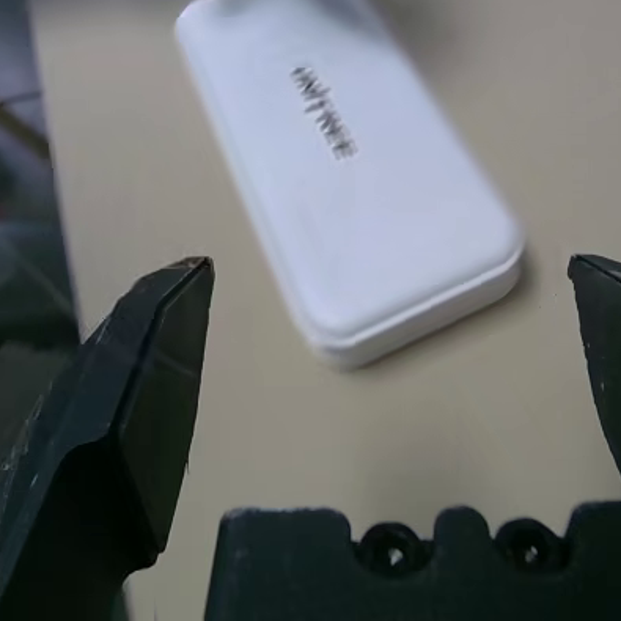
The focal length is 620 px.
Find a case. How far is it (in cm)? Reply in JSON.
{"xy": [356, 181], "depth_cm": 26.0}
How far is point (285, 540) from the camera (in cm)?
6.0
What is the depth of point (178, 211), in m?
0.269
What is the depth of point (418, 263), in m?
0.237
